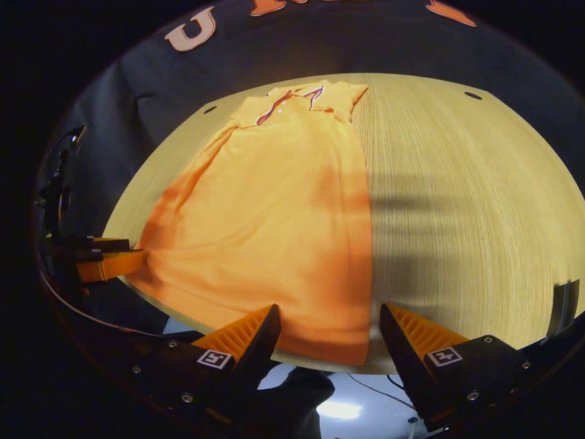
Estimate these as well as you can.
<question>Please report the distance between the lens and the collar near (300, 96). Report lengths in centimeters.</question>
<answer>36.6</answer>
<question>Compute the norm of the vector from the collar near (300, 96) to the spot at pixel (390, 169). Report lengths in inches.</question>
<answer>12.6</answer>
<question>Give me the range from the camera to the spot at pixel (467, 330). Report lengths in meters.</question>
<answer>0.084</answer>
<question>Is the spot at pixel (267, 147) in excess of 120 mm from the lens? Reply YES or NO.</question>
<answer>YES</answer>
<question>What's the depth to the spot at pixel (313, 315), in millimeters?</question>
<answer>136</answer>
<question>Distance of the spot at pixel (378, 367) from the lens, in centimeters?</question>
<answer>9.8</answer>
